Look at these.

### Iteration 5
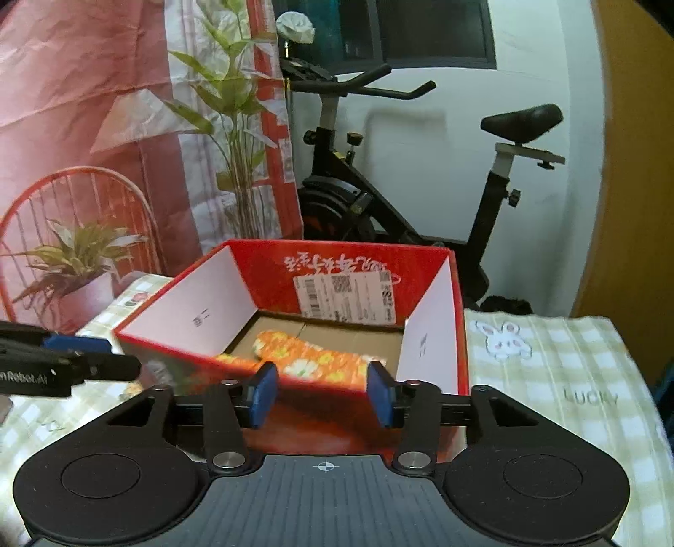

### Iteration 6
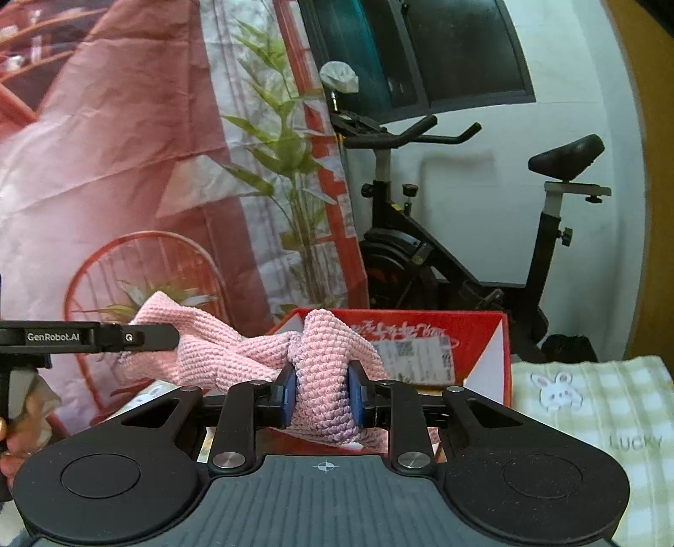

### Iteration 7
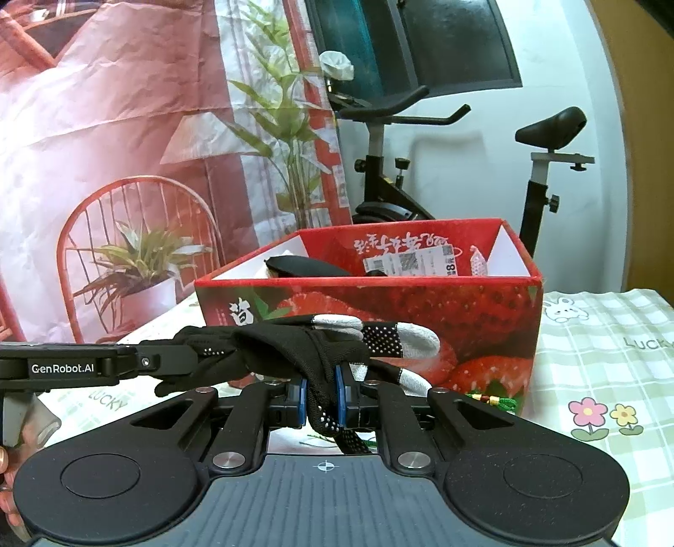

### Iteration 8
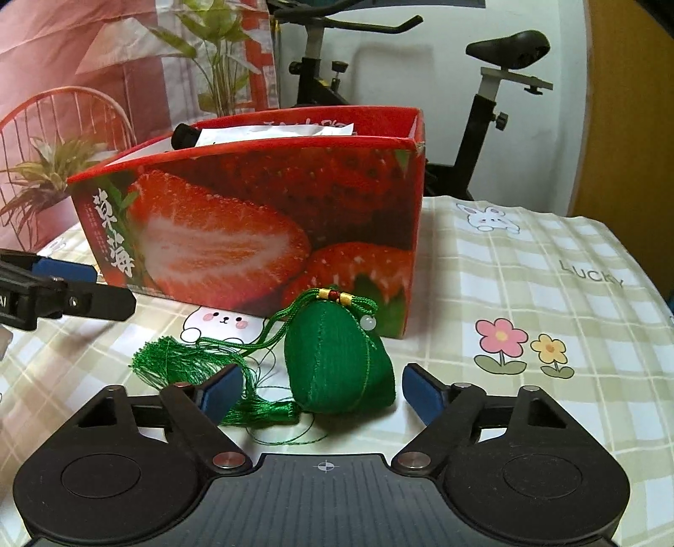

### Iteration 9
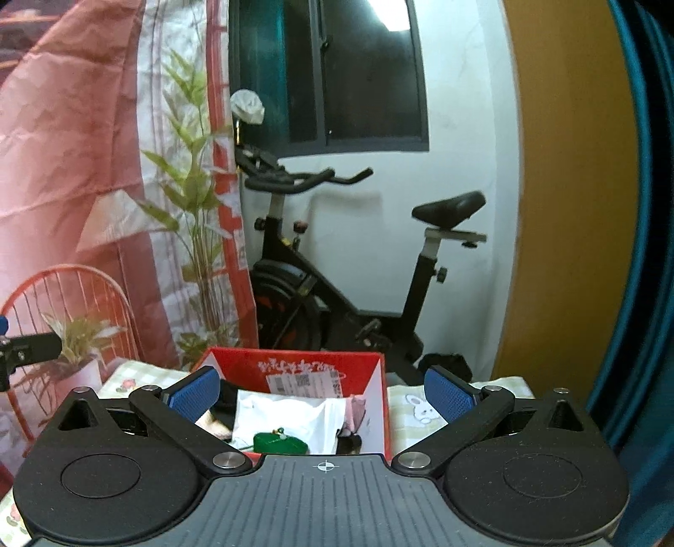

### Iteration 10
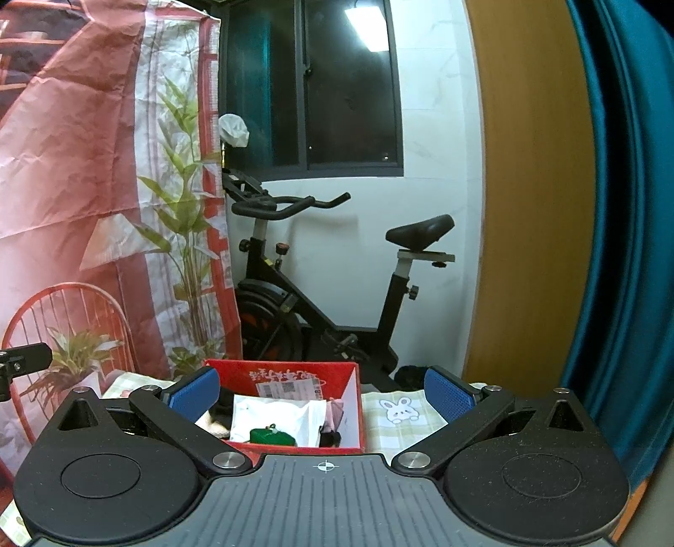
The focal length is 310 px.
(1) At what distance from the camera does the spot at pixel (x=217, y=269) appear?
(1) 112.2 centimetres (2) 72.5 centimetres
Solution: 1
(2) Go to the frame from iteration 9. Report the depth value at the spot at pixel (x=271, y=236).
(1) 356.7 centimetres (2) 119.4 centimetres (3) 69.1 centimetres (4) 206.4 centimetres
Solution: 2
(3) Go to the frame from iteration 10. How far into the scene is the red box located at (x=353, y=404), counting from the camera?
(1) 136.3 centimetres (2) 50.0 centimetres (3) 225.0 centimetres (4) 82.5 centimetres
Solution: 2
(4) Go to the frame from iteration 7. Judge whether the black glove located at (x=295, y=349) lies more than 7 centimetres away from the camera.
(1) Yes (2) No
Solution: 1
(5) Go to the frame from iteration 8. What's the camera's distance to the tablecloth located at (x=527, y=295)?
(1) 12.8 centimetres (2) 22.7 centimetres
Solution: 2
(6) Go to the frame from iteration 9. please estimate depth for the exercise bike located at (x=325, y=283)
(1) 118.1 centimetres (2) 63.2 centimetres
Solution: 1
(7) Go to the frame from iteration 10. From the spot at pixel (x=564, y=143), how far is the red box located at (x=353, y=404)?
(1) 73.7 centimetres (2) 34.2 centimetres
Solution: 1
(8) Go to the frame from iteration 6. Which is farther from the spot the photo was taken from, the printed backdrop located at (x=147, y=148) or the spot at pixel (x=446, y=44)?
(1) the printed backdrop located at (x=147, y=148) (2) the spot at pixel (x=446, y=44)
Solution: 2
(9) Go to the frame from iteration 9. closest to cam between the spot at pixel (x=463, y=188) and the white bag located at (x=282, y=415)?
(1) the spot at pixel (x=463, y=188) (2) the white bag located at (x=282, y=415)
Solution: 2
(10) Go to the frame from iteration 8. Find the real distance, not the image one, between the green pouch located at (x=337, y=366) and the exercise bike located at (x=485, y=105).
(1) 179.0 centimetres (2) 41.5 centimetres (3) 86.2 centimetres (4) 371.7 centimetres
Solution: 3
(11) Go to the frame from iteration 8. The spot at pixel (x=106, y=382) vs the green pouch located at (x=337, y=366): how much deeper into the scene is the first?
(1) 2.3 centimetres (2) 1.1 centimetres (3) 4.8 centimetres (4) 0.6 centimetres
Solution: 3
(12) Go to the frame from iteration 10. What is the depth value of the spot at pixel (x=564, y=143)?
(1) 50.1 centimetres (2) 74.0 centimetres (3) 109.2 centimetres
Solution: 1
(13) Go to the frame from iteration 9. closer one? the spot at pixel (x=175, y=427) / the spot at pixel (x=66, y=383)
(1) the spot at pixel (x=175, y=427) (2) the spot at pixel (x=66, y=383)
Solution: 1
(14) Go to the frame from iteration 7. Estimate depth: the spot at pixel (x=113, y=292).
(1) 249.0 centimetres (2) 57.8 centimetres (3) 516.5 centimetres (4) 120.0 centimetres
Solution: 2
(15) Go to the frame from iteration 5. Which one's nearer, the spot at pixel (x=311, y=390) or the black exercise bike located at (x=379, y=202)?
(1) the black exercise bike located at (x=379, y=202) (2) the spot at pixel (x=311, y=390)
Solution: 2
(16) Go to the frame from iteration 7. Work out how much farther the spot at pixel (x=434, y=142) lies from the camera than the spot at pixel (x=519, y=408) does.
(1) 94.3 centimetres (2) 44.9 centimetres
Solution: 1
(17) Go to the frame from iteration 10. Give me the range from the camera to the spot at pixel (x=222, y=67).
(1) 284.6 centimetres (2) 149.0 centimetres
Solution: 2
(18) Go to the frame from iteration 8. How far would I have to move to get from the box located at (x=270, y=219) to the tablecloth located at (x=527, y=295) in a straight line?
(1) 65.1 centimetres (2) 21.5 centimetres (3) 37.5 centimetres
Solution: 2
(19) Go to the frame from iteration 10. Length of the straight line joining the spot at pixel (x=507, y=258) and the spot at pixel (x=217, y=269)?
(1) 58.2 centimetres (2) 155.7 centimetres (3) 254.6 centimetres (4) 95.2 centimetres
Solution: 4
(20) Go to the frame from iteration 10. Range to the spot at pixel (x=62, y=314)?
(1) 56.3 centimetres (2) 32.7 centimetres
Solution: 1
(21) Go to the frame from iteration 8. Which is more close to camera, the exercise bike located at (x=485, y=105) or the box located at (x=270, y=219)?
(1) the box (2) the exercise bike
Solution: 1
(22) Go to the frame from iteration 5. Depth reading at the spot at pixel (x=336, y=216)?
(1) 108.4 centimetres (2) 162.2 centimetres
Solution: 1
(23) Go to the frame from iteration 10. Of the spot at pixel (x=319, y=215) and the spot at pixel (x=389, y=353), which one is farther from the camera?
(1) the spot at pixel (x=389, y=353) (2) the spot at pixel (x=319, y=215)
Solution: 2
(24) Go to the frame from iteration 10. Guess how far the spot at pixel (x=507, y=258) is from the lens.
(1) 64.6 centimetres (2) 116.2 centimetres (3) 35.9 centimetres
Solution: 1
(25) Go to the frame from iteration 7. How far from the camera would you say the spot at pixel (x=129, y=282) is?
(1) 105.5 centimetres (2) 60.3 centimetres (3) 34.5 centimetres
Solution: 2
